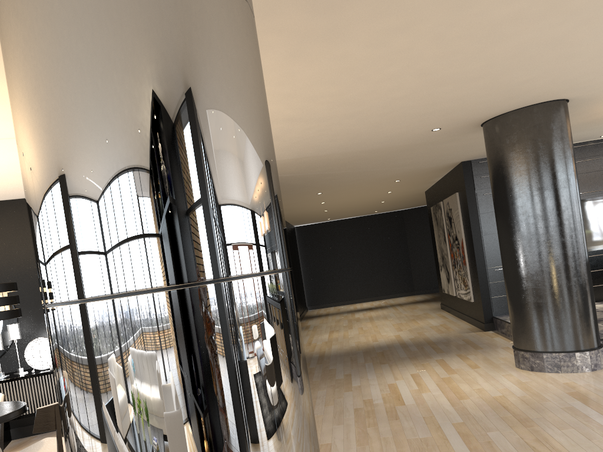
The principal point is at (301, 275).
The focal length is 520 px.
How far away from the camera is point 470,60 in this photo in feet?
12.0

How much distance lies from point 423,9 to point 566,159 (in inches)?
124

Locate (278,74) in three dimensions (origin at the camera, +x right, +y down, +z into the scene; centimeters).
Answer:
(-15, -131, 338)

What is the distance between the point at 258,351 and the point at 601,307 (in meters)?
8.01

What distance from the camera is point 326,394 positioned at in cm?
589

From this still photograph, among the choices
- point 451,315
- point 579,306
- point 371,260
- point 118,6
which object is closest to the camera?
point 118,6

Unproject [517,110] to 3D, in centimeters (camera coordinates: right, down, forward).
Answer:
(221, -169, 530)

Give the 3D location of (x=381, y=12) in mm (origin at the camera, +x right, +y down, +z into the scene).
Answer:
(421, -1379, 2724)

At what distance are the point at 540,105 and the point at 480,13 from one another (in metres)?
2.68

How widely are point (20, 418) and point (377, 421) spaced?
146 inches

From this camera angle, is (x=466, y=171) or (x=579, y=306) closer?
(x=579, y=306)

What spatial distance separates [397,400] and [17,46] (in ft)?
15.8

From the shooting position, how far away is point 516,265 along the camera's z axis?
18.2 feet

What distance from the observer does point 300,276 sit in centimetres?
1603

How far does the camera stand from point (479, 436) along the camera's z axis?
3.95 meters

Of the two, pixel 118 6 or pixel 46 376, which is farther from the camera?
pixel 46 376

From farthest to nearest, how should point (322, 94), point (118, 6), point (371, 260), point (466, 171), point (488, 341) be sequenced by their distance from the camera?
point (371, 260) → point (466, 171) → point (488, 341) → point (322, 94) → point (118, 6)

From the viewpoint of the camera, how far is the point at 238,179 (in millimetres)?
982

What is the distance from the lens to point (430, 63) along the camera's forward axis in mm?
3590

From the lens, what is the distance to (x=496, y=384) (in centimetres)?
526

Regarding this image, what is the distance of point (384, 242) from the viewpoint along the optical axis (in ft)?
54.2

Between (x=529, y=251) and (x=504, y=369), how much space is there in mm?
1365

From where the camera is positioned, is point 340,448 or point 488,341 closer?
point 340,448
